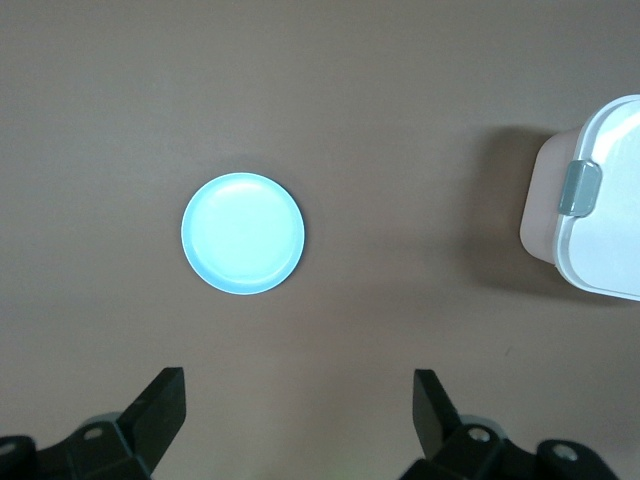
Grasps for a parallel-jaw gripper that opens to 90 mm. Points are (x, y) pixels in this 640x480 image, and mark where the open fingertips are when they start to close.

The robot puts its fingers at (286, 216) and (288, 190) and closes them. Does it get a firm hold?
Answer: No

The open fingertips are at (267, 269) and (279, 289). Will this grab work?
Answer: Yes

